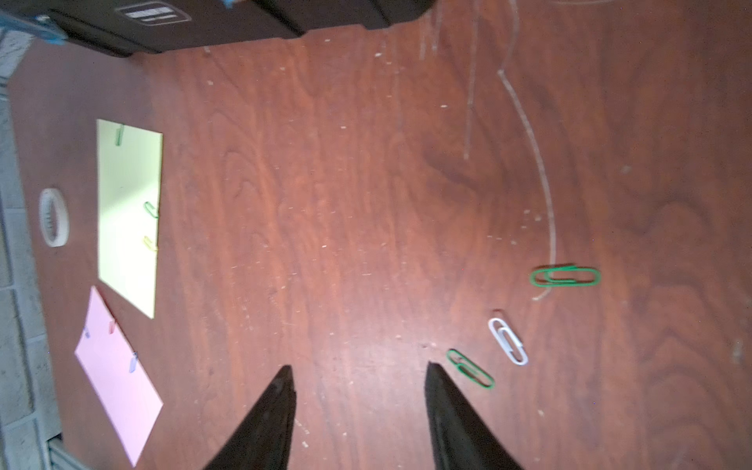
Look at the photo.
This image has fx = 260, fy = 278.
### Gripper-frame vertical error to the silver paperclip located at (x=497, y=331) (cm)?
2.5 cm down.

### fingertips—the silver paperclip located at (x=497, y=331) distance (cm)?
9.0 cm.

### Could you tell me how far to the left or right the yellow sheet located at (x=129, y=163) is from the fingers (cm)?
27.9 cm left.

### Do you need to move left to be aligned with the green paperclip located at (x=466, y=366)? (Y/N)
N.

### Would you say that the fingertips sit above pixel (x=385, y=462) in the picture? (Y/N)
Y.

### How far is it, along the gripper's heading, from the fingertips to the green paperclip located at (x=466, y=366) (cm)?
4.4 cm.

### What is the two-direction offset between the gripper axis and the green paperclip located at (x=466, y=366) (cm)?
6.0 cm right, then 4.8 cm down.

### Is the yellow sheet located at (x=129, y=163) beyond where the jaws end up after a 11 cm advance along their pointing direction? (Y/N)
Y.

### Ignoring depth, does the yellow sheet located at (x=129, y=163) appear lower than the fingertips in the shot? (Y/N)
N.

